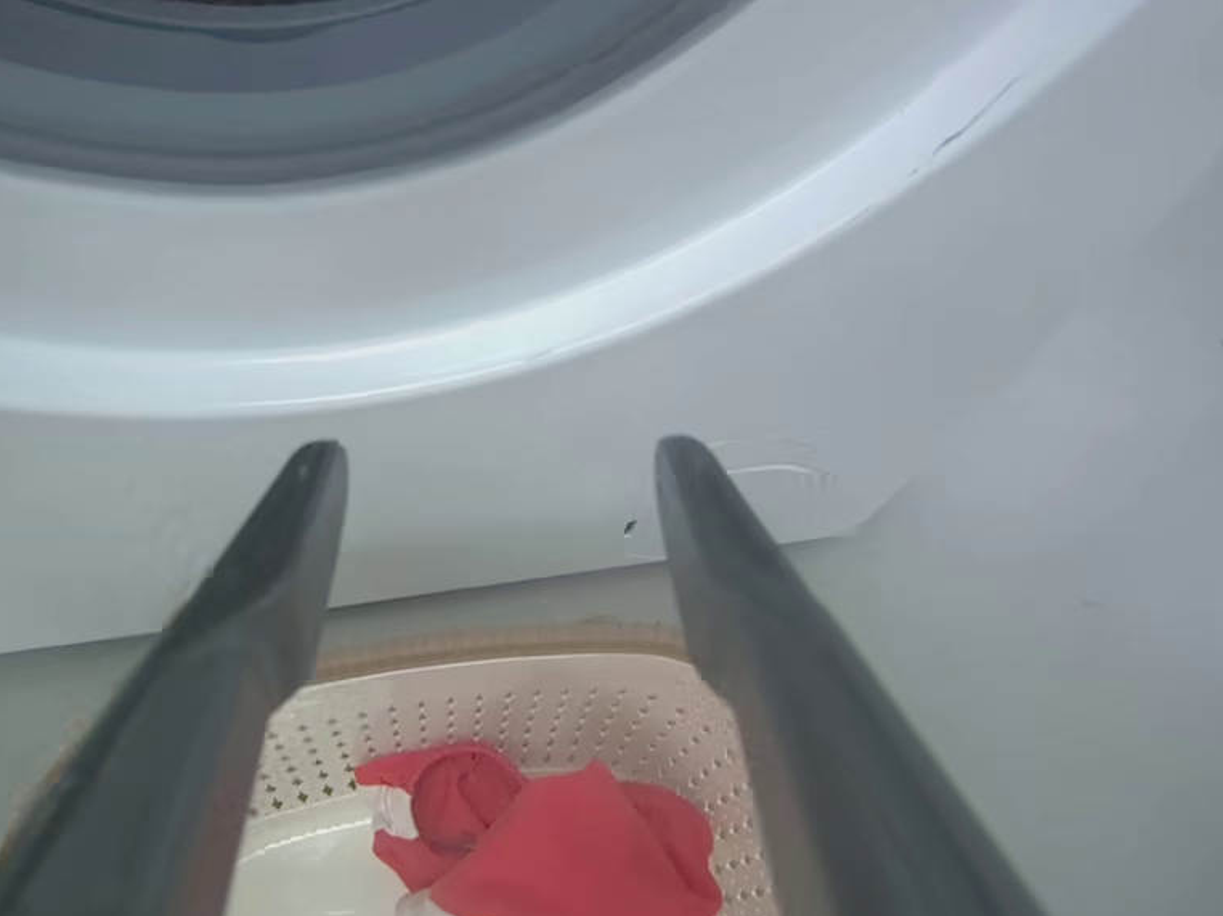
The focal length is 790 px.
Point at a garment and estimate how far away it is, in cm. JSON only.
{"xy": [560, 903], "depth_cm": 26.3}
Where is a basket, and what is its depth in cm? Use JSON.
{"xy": [567, 706], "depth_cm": 34.2}
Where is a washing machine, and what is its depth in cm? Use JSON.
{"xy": [68, 177], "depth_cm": 20.6}
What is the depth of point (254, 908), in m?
0.378
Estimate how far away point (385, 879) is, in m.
0.389
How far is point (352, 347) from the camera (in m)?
0.273
